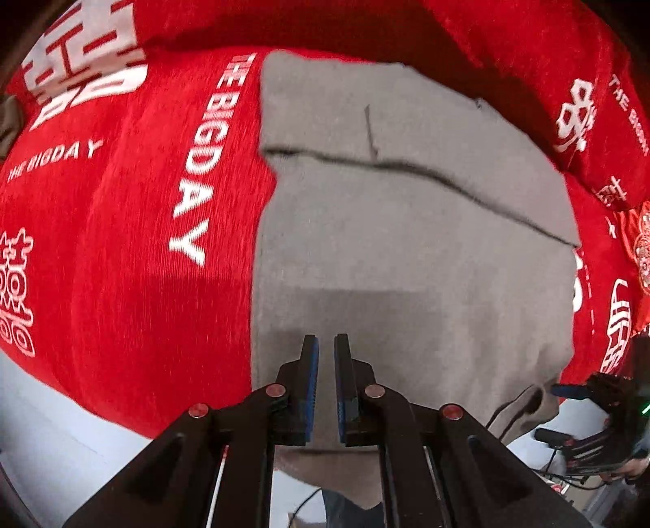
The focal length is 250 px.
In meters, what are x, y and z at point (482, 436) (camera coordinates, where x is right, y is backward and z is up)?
(0.045, -0.050, -0.047)

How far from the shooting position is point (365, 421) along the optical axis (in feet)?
0.23

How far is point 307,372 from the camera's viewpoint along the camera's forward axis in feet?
0.30

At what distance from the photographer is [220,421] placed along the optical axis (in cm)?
6.3

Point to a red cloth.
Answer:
(121,243)

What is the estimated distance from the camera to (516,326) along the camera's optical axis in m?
0.15

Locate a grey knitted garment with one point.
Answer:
[407, 243]

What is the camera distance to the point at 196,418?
0.06 metres

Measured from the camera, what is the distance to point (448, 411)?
0.207ft

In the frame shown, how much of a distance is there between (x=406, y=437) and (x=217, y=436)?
5.5 centimetres

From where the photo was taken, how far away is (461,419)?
2.31 inches

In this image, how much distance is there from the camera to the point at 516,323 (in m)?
0.16

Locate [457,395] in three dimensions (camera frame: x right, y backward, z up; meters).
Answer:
(0.094, -0.144, -0.086)
